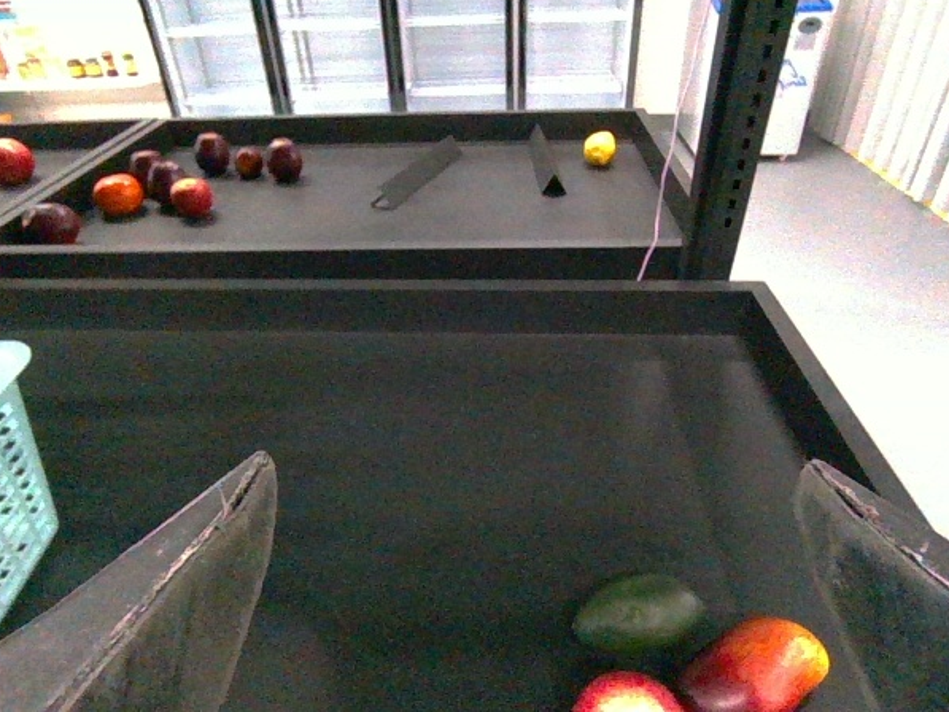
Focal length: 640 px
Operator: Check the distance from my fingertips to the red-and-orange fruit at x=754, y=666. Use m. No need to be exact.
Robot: 0.41
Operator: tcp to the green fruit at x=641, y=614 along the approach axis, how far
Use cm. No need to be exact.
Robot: 22
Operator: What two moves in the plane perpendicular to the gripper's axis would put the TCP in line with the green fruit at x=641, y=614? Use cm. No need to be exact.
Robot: 11 right, 34 down
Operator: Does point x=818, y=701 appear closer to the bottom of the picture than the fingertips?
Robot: yes
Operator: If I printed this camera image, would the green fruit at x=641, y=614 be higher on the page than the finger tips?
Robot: no
